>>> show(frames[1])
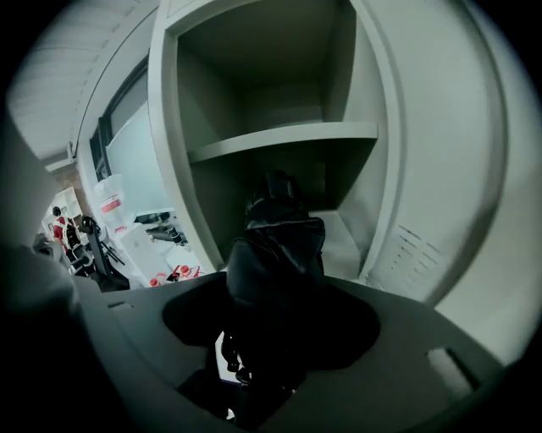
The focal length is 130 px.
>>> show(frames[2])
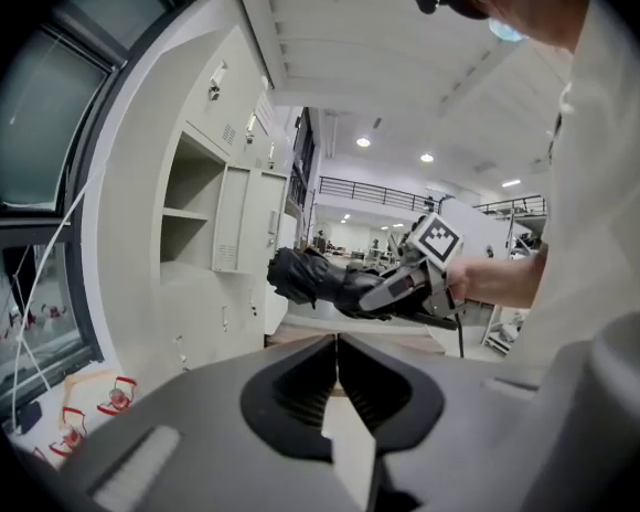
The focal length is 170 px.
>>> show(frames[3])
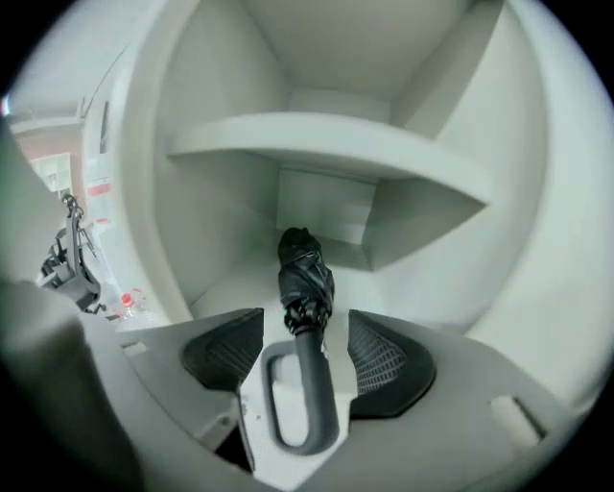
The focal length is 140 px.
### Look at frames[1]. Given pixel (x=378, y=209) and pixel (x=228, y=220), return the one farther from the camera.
Of the pair pixel (x=378, y=209) and pixel (x=228, y=220), the one farther out is pixel (x=228, y=220).

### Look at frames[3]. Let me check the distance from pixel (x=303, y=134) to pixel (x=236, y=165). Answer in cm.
The estimated distance from pixel (x=236, y=165) to pixel (x=303, y=134) is 19.2 cm.

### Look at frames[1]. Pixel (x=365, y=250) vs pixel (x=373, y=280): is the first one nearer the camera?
Nope

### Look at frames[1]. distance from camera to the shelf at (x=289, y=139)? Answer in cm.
The shelf at (x=289, y=139) is at a depth of 14.4 cm.

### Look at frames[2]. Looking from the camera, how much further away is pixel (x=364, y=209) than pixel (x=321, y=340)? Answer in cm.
Relative to the camera, pixel (x=364, y=209) is deeper than pixel (x=321, y=340) by 616.1 cm.

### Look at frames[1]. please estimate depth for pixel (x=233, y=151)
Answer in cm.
Pixel (x=233, y=151) lies at roughly 15.7 cm from the camera.

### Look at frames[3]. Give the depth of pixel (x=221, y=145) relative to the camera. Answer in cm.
In camera coordinates, pixel (x=221, y=145) has a depth of 7.3 cm.

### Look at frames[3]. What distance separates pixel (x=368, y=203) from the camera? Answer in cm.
The range from the camera to pixel (x=368, y=203) is 39.2 cm.

